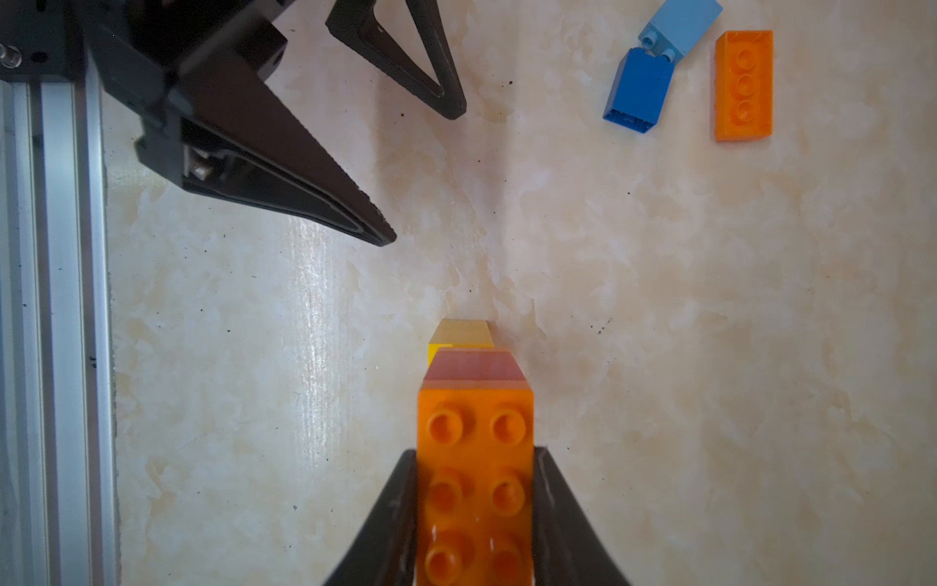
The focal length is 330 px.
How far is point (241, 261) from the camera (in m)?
0.228
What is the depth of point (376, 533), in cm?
6.7
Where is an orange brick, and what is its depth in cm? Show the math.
Location: (743, 47)
Edges: (715, 85), (772, 86)
Span in the image = √((772 − 715)² + (86 − 85)²) = 57 px
Real span ≈ 3.6 cm
Depth = focal length × real span ÷ span in the image = 330 × 3.6 ÷ 57 = 20.8 cm
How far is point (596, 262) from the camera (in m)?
0.233
